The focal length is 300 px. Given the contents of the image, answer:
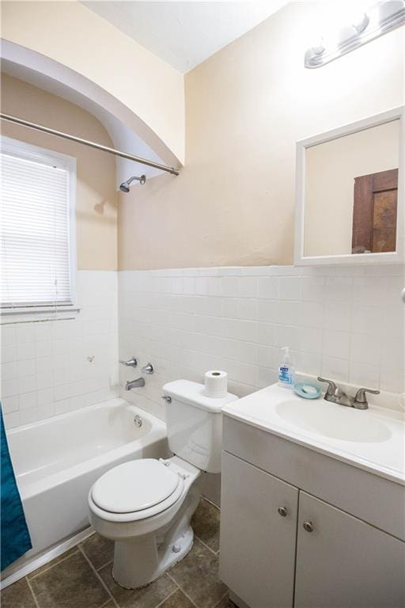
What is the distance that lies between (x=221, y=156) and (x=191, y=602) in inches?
82.9

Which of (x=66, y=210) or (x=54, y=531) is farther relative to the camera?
(x=66, y=210)

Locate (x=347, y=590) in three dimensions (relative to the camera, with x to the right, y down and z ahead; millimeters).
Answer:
(401, 789, 815)

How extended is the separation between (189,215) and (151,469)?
1407 millimetres

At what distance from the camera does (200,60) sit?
1715 millimetres

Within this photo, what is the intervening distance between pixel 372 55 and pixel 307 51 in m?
0.25

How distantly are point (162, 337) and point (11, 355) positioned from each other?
3.18 ft

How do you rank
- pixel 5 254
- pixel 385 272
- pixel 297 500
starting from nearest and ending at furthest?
1. pixel 297 500
2. pixel 385 272
3. pixel 5 254

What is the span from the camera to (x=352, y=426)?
42.5 inches

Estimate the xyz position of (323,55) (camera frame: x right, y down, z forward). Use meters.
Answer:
(0.48, -0.98, 1.17)

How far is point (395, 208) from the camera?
1.00 metres

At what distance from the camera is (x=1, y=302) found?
190cm

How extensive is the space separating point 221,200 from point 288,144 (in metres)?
0.43

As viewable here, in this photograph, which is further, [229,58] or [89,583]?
[229,58]

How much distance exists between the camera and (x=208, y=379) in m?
1.49

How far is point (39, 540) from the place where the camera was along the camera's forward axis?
1427 mm

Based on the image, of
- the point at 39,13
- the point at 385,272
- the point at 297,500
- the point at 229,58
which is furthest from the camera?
the point at 229,58

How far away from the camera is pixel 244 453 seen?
1050mm

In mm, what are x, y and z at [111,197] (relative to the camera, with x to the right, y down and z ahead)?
(-734, -863, 2396)

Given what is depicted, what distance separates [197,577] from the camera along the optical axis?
1.34 metres

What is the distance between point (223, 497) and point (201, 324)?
0.88m

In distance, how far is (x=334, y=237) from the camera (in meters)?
1.16

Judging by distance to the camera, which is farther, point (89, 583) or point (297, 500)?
point (89, 583)
